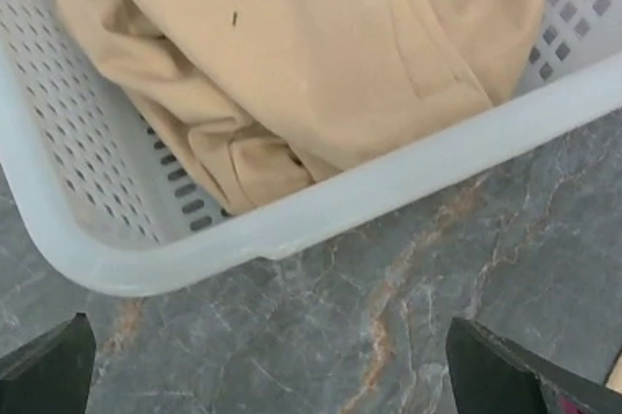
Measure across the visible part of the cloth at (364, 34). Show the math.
True size ≈ 20.6 cm
Edges: (72, 34), (534, 34)
Size in pixels = 534 − 72 = 462 px
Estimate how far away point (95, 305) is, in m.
0.29
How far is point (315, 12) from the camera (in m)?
0.26
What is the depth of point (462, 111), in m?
0.24
